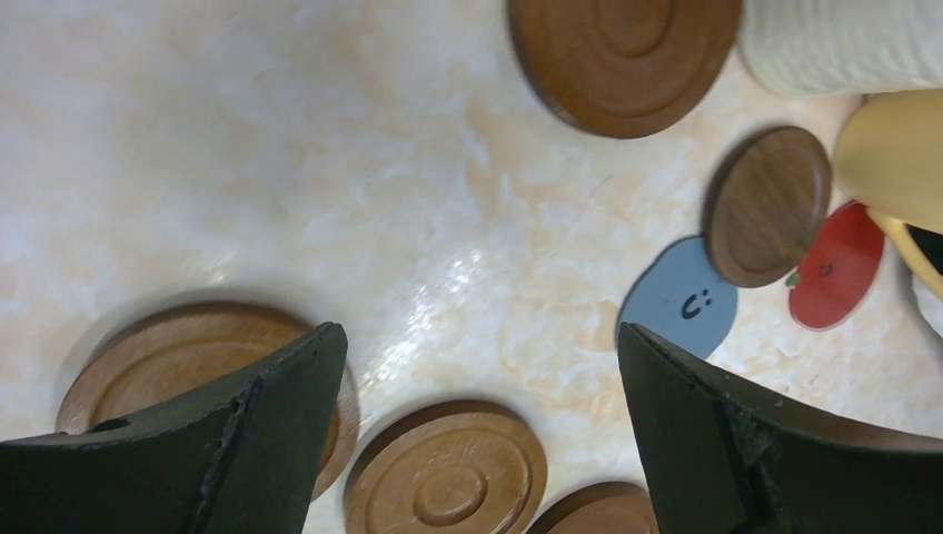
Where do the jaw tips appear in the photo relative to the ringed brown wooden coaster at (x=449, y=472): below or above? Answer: above
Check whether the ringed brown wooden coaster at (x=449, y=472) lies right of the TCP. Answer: no
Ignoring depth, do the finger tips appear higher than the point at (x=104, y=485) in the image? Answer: yes
